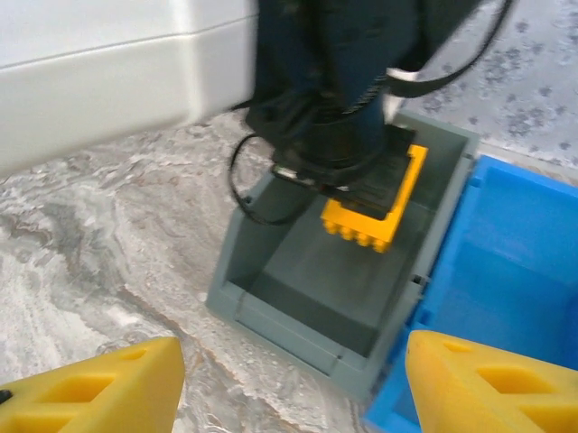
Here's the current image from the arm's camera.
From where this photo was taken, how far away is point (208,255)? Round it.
15 in

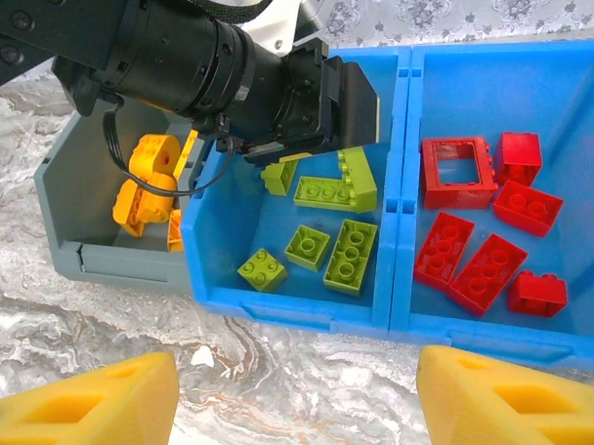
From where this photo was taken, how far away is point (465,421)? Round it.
3 in

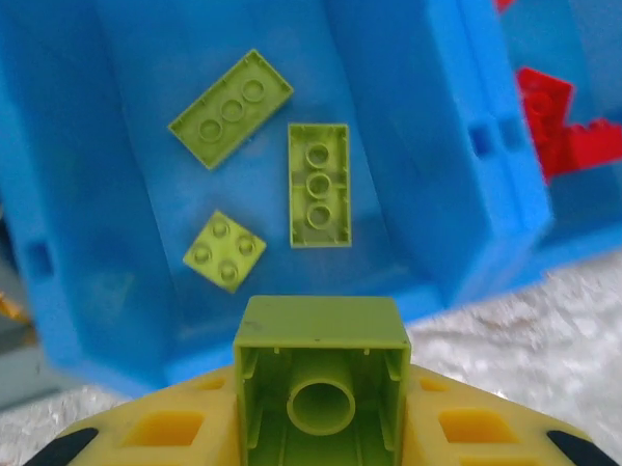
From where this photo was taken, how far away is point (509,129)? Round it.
5 in

